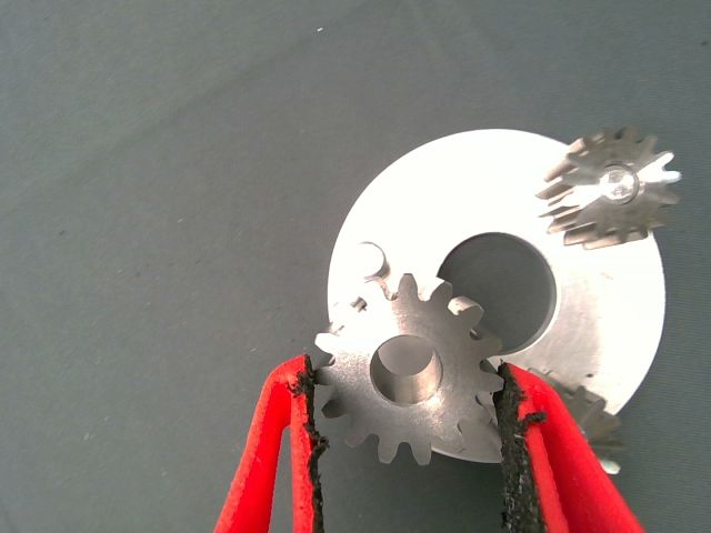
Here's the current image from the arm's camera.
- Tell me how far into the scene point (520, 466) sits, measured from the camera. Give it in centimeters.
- 7.5 cm
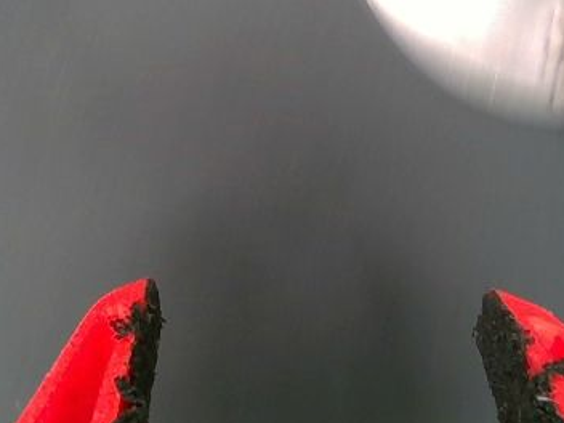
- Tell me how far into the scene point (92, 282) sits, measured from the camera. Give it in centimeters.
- 17.0 cm
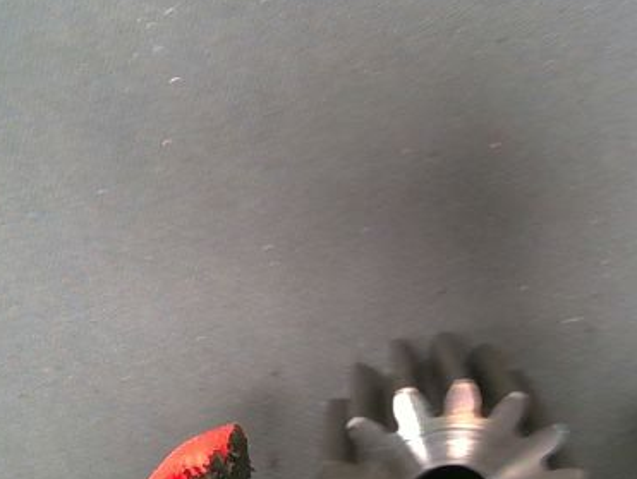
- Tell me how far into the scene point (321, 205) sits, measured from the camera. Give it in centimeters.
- 11.3 cm
